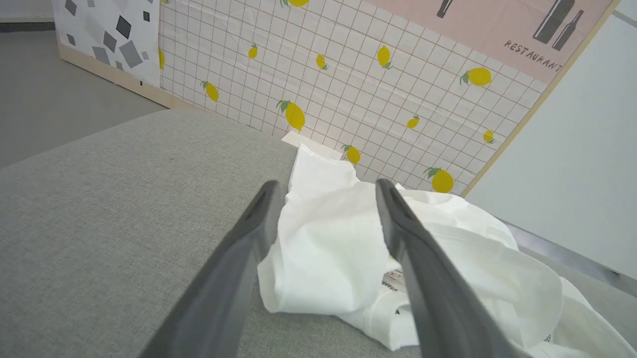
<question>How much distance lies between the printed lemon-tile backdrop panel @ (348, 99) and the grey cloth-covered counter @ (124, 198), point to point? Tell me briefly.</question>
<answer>~29.0 inches</answer>
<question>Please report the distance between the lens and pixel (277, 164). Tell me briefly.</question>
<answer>Looks like 13.4 inches.</answer>
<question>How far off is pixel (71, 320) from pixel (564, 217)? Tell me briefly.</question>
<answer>About 59.0 inches, straight-line.</answer>
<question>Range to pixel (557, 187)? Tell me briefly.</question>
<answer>37.4 inches or so.</answer>
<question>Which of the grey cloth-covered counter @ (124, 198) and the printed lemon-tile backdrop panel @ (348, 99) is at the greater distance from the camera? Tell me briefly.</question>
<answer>The printed lemon-tile backdrop panel is further away.</answer>
